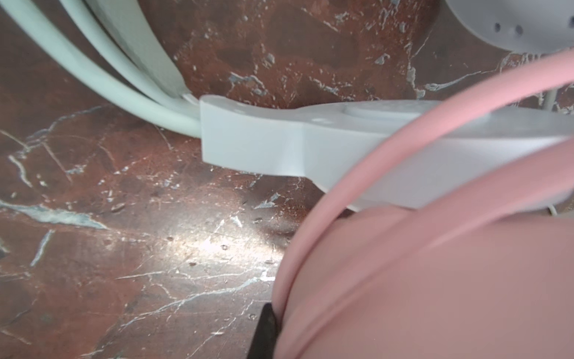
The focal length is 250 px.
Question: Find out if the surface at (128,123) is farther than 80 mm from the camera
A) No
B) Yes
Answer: B)

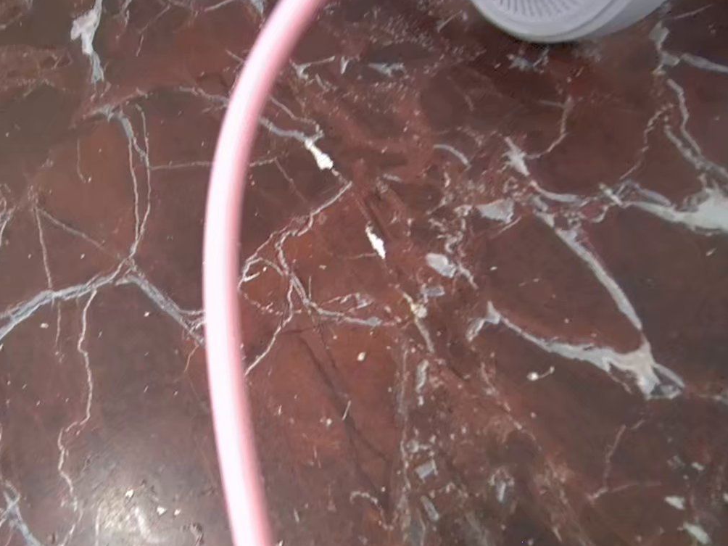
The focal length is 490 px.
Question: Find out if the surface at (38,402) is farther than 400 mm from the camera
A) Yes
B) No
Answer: B)

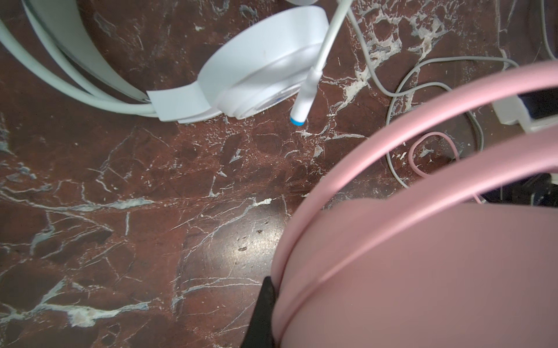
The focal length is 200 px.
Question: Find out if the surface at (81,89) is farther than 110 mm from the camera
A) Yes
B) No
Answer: A)

